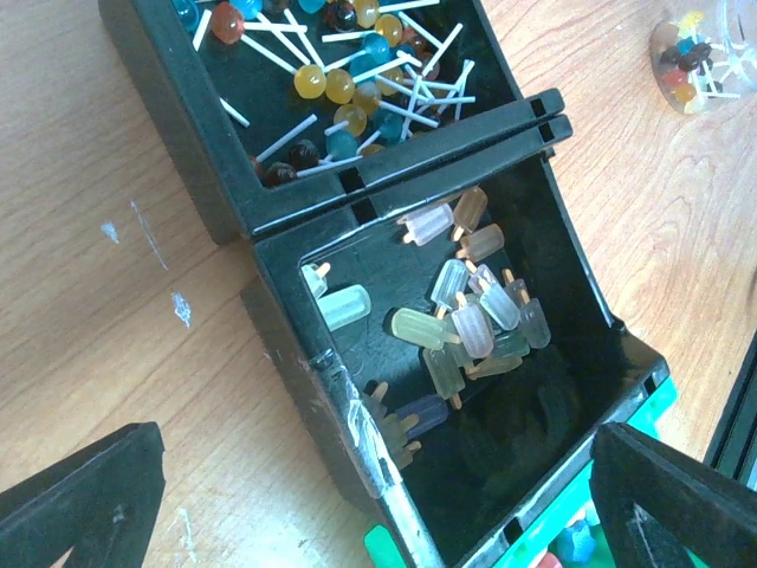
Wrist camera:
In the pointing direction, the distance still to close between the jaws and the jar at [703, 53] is 31 centimetres.
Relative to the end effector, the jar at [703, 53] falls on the right.
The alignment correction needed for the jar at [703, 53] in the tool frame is 24 centimetres right and 9 centimetres up.
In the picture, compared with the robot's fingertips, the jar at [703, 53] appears higher.
